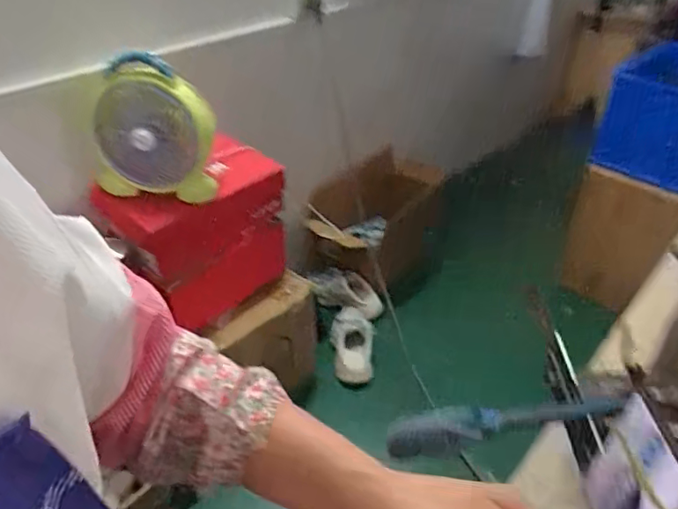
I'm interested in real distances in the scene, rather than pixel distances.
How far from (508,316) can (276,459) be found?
4.250 ft

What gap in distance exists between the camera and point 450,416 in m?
0.37

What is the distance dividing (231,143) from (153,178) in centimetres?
21.3

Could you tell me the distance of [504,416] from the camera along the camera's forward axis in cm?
37.3

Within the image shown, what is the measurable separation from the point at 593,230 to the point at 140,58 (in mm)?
1097

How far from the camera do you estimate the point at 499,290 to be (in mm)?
1501

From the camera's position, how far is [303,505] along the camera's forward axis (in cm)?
34.2

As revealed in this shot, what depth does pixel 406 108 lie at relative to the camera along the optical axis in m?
1.12

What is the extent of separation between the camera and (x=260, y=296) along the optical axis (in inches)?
47.54

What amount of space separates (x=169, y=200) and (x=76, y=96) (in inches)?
9.48

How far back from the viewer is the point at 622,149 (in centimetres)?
138.6

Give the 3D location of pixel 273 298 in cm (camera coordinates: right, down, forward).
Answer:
(-14.4, 9.8, 119.6)

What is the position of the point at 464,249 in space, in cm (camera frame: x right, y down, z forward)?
(33.9, -1.3, 147.0)

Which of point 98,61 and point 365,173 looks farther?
point 365,173

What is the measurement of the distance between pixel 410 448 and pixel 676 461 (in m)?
0.16

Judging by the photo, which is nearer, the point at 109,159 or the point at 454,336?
the point at 109,159

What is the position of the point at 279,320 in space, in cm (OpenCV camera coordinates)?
(-13.4, 15.0, 122.6)

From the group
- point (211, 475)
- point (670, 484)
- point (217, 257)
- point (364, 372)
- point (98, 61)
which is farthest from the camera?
point (364, 372)

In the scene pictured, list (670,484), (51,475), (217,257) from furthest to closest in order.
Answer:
(217,257), (670,484), (51,475)

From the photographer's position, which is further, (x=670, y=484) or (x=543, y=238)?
(x=543, y=238)

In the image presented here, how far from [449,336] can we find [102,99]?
1.09 meters

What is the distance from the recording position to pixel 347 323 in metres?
1.38

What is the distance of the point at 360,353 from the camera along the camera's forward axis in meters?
1.36
